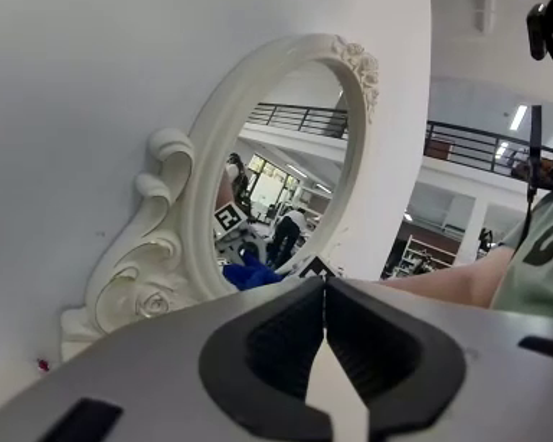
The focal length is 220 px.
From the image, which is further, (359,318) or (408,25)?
(408,25)

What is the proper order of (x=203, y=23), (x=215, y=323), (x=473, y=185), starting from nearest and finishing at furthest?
1. (x=215, y=323)
2. (x=203, y=23)
3. (x=473, y=185)

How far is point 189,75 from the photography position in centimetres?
25.5

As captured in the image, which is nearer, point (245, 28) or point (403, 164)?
point (245, 28)

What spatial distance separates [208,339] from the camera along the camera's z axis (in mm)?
71

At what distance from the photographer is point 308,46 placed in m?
0.307

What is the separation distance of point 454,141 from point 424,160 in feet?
2.476

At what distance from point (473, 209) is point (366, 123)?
3498 mm

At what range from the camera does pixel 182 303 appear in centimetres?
36.7

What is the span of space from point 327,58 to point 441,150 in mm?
4050

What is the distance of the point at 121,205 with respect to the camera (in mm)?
276

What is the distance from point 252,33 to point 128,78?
20.4 centimetres

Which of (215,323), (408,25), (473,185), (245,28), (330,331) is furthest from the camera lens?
(473,185)

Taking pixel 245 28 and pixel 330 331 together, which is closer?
pixel 330 331

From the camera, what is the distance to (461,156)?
113.68 inches

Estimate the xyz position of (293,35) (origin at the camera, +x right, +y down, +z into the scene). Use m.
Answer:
(0.016, -0.340, 0.311)

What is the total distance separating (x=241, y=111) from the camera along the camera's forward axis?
11.01 inches

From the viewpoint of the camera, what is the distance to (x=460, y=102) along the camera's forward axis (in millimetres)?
3415

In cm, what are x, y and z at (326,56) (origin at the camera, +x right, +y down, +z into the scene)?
(8.8, -32.2, 34.2)

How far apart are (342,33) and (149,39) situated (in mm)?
448

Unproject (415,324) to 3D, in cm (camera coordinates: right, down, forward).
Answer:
(4.6, 3.9, 6.5)

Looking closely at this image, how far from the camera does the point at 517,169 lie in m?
2.382

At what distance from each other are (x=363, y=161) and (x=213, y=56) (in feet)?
1.734
